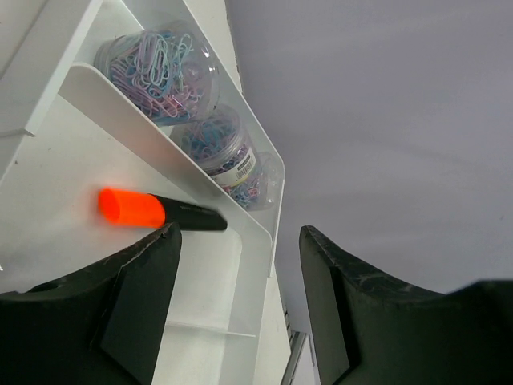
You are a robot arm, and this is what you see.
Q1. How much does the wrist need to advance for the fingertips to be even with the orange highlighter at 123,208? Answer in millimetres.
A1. Around 23 millimetres forward.

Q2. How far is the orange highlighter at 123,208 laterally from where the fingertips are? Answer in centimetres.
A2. It comes to 6.6 centimetres left.

